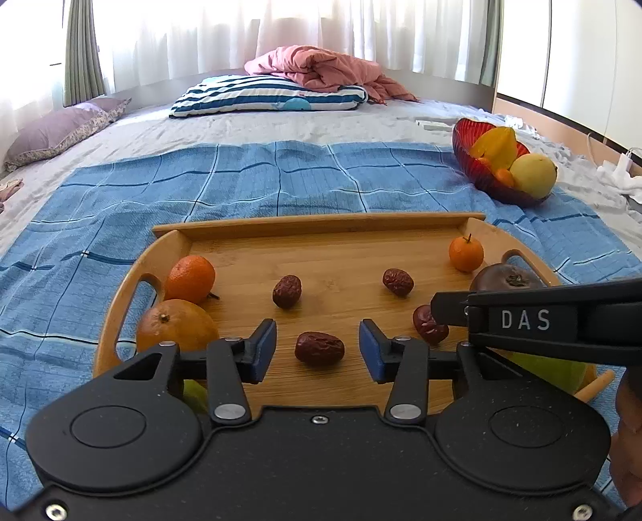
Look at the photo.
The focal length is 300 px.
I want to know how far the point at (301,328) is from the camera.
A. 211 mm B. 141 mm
A.
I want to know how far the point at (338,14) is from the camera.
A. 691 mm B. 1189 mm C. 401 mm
B.
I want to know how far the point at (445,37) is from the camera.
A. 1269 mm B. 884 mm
A.
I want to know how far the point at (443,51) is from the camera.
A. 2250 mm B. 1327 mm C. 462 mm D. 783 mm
B.
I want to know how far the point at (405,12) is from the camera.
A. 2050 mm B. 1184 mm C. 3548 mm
B.
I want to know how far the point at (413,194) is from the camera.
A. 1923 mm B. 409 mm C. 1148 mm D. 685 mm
B.
